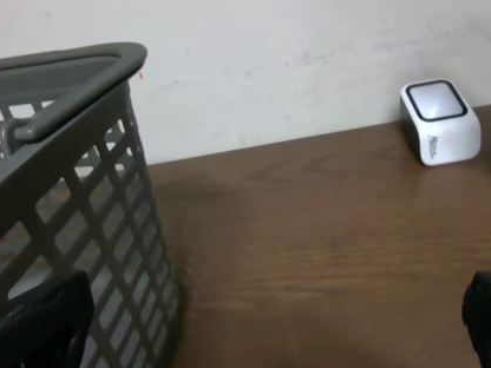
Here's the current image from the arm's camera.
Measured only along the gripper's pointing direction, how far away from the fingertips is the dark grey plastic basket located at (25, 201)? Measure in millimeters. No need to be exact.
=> About 80 mm along the axis.
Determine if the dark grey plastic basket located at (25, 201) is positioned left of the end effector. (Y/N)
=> Y
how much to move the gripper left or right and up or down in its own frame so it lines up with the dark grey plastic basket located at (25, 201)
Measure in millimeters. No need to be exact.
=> Go 117 mm to the left and 26 mm down.
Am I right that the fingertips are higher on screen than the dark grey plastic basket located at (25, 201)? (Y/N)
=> N.
